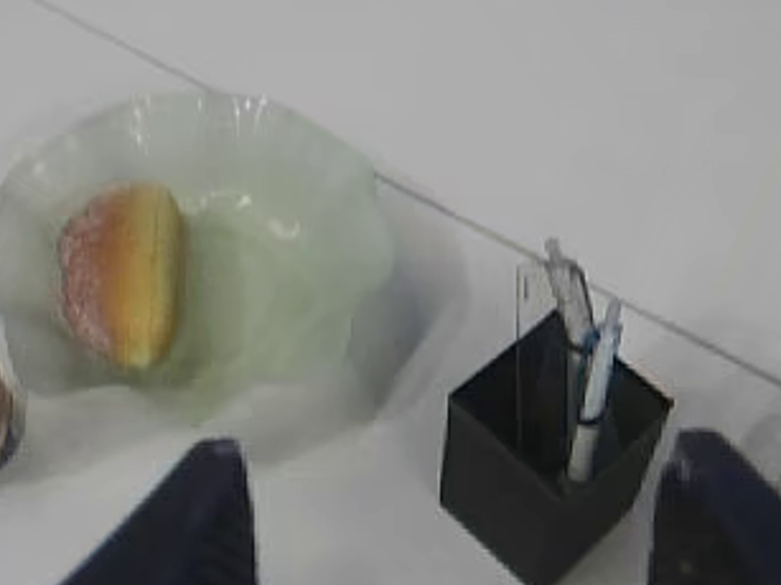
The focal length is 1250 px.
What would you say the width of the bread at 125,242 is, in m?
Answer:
The bread at 125,242: about 0.058 m.
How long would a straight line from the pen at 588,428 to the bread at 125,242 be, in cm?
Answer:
The distance is about 26.2 cm.
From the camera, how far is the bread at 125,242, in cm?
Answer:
About 65.4 cm.
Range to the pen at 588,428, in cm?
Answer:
Approximately 57.1 cm.
